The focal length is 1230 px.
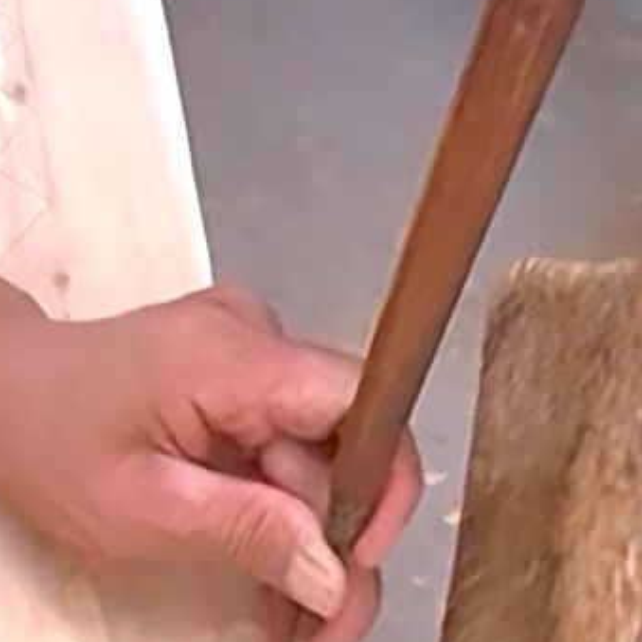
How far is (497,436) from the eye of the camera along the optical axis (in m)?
0.128

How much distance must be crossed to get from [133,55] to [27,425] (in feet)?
0.654

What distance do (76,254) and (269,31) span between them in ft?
2.832

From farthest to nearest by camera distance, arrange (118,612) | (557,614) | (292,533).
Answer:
(118,612)
(292,533)
(557,614)

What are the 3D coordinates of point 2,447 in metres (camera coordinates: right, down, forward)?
(-0.090, 0.036, 0.346)

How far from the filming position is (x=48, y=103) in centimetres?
48.0

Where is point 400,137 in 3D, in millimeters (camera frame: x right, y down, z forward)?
(77, -179, 1191)

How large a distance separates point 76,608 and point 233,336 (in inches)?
4.75

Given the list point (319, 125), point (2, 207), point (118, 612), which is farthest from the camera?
point (319, 125)

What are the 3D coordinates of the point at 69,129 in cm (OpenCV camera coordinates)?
(-9.9, -7.5, 47.2)

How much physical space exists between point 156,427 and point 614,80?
1071mm

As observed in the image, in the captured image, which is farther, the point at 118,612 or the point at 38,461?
the point at 118,612

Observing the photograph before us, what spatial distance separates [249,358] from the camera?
1.053ft

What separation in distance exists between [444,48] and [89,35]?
0.797 metres

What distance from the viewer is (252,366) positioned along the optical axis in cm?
32.1

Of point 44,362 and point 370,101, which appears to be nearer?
point 44,362

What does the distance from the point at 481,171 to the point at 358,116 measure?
96.6 centimetres

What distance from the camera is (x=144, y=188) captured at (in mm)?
457

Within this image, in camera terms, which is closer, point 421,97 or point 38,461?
point 38,461

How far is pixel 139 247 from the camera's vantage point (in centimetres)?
44.7

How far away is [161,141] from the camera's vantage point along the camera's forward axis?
0.467 m

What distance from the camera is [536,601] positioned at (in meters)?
0.114

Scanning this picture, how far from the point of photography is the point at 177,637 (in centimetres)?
38.8
